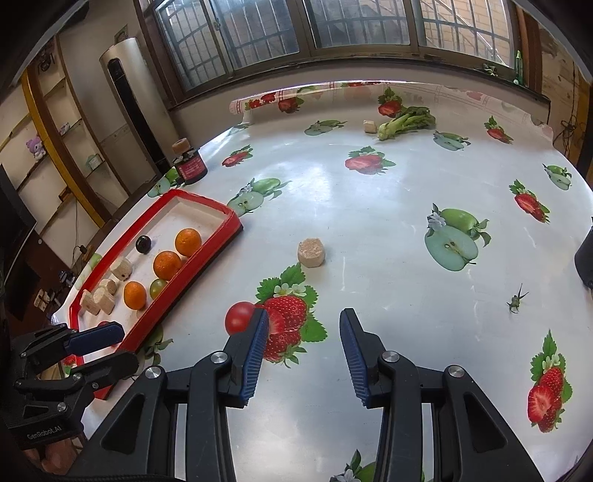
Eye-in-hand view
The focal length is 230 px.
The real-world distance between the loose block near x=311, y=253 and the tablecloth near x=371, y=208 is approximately 9.7 cm.
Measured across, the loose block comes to 2.5 cm.
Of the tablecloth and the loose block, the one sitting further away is the tablecloth.
